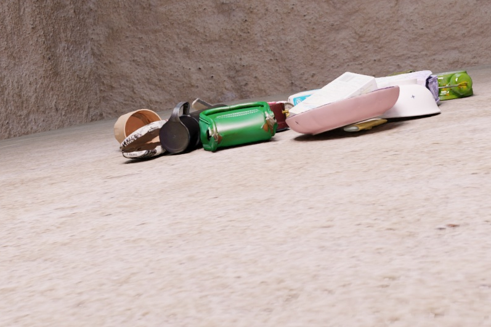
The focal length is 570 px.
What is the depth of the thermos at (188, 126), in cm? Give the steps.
Opposite edges: (204, 101), (167, 152)
True span across the line of sight ≈ 12.2 cm
Span in the image = sqrt((204 - 167)^2 + (152 - 101)^2) = 63 px
Depth = focal length * true span / span in the image = 570 * 12.2 / 63 = 110.4 cm
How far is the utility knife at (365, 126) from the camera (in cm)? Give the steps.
Opposite edges: (344, 130), (387, 120)
True span across the line of sight ≈ 7.2 cm
Span in the image = sqrt((387 - 344)^2 + (130 - 120)^2) = 44 px
Depth = focal length * true span / span in the image = 570 * 7.2 / 44 = 93.3 cm
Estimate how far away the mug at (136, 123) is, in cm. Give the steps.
Opposite edges: (114, 138), (156, 113)
True span across the line of sight ≈ 10.4 cm
Span in the image = sqrt((156 - 114)^2 + (138 - 113)^2) = 49 px
Depth = focal length * true span / span in the image = 570 * 10.4 / 49 = 121.0 cm
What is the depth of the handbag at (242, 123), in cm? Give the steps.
Opposite edges: (199, 134), (275, 118)
True span across the line of sight ≈ 13.4 cm
Span in the image = sqrt((275 - 199)^2 + (134 - 118)^2) = 78 px
Depth = focal length * true span / span in the image = 570 * 13.4 / 78 = 97.9 cm
